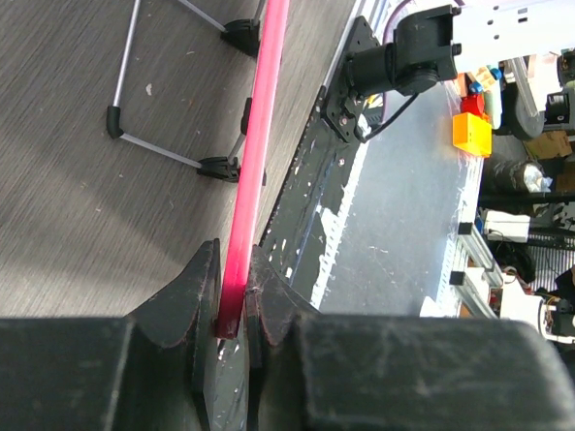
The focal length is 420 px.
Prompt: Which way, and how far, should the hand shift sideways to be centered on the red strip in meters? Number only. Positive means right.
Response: +0.004

